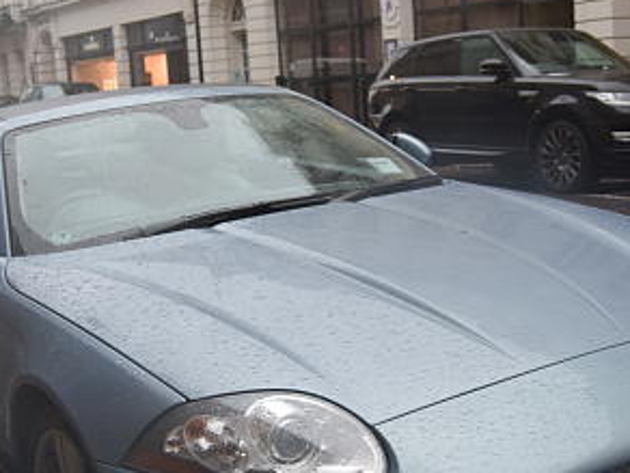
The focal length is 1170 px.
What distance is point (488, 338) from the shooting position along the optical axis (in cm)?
267

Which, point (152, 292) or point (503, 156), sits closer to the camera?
point (152, 292)

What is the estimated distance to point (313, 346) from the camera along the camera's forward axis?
2.63 meters

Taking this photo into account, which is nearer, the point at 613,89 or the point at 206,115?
the point at 206,115

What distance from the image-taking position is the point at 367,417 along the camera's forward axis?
2.39 meters

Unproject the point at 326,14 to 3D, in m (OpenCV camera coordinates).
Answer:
(0.28, -5.38, 28.57)

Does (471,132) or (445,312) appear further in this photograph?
(471,132)

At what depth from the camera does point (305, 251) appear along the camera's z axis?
10.7 feet

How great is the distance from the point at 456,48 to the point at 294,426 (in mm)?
11929

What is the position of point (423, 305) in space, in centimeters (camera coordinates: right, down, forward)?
(26, 17, 283)

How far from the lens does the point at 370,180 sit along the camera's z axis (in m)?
4.12

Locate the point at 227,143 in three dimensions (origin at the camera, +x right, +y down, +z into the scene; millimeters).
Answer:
(-306, -324, 4099)

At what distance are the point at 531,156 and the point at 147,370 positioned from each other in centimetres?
1066

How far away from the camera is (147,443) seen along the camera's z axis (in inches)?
98.9

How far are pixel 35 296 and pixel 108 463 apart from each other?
78 cm

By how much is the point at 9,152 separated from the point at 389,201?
4.25 ft

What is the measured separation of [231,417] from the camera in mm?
2429

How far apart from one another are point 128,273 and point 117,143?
917 mm

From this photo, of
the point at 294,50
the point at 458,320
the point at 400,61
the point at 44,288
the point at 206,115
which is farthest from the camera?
the point at 294,50

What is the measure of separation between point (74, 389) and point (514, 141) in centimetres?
1065

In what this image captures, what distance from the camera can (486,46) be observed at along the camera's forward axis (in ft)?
44.2

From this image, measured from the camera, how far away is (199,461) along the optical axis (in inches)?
95.1

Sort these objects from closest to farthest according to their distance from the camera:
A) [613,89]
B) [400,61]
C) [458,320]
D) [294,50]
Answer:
[458,320]
[613,89]
[400,61]
[294,50]
